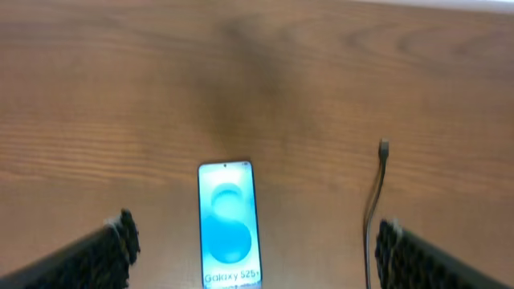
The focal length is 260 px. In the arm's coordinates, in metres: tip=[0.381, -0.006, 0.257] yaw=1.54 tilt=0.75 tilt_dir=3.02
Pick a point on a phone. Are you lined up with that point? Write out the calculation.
Phone: pixel (227, 207)
Where the gripper would land if lowered vertically: (240, 225)
Offset right in the image ~ -0.017 m
Offset up in the image ~ 0.023 m
Image right, in the arm's axes = (cos(yaw), sin(yaw)) = (cos(1.54), sin(1.54)) = (0.031, 1.000)
Image up, in the arm's axes = (-sin(yaw), cos(yaw)) = (-1.000, 0.031)
Move = offset right * image right + offset up * image up = -0.017 * (0.031, 1.000) + 0.023 * (-1.000, 0.031) = (-0.024, -0.016) m
Goal = tip + move = (0.381, -0.006) + (-0.024, -0.016) = (0.357, -0.022) m
Length of the move = sqrt((-0.024)**2 + (-0.016)**2) = 0.029 m
Lined up (within 0.02 m)? 0.029 >= 0.02, so no
